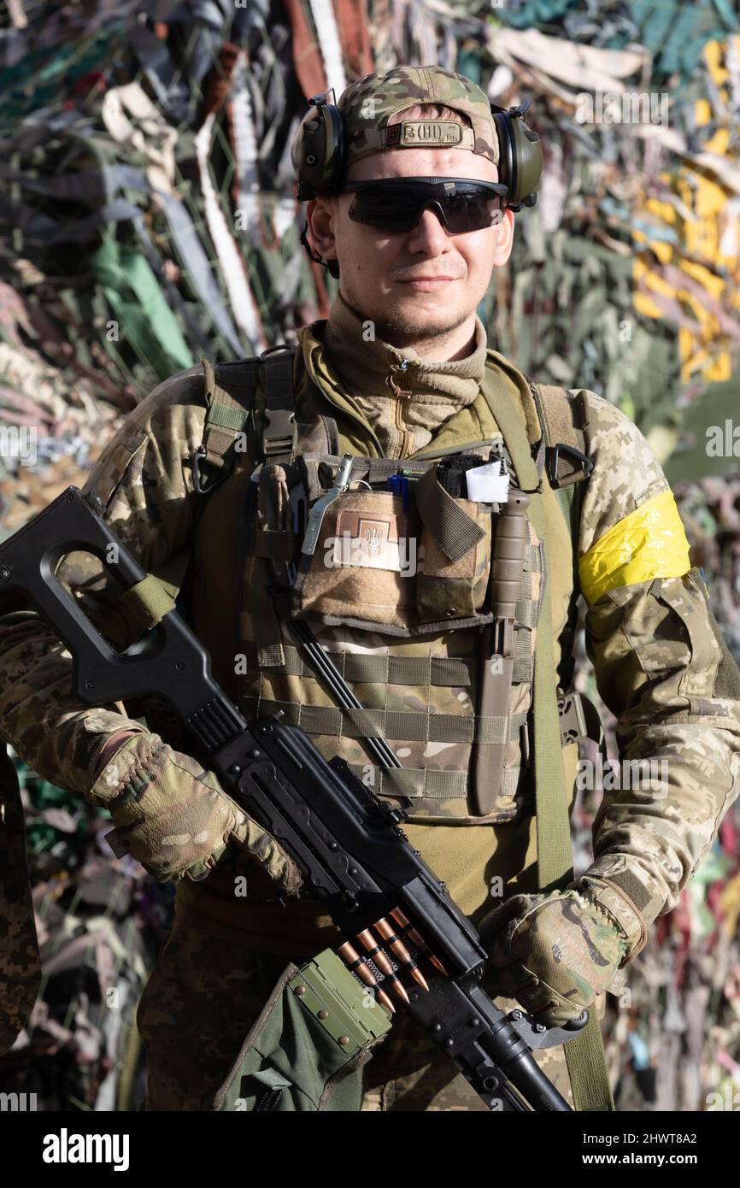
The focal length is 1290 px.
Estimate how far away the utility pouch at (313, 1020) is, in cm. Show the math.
Edge pixels: (213, 1109), (390, 1013)
Actual size: about 32.5 cm
Size in pixels = sqrt((390 - 213)^2 + (1109 - 1013)^2) = 201 px
Depth = focal length * actual size / size in pixels = 1290 * 32.5 / 201 = 208.6 cm
